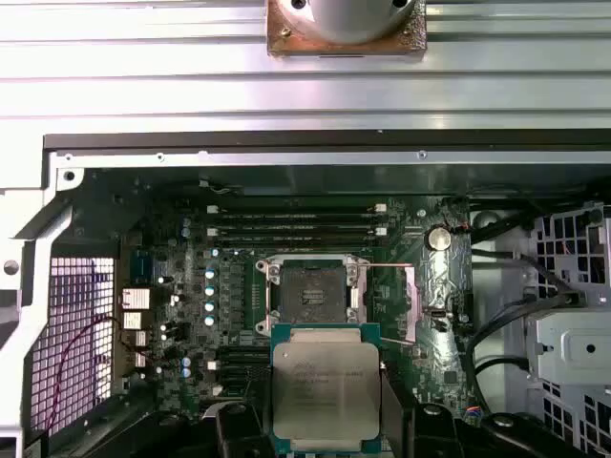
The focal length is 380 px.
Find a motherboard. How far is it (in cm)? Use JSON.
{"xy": [232, 266], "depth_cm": 33.9}
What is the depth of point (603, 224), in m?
0.265
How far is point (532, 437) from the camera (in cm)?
9.9
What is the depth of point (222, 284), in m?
0.343
